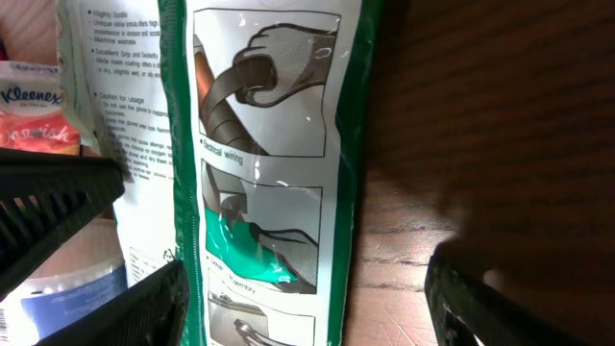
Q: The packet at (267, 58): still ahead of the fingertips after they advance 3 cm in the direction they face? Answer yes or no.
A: No
